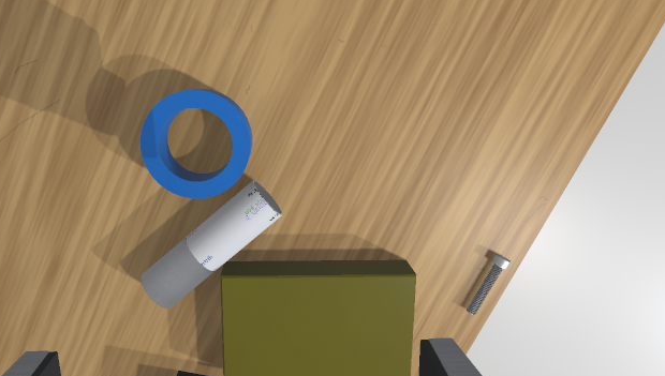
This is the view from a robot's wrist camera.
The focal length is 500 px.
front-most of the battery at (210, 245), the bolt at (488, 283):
battery
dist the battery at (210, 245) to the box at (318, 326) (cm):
6
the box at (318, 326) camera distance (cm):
23
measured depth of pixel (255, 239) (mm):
242
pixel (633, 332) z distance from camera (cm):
28
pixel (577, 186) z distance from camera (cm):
25
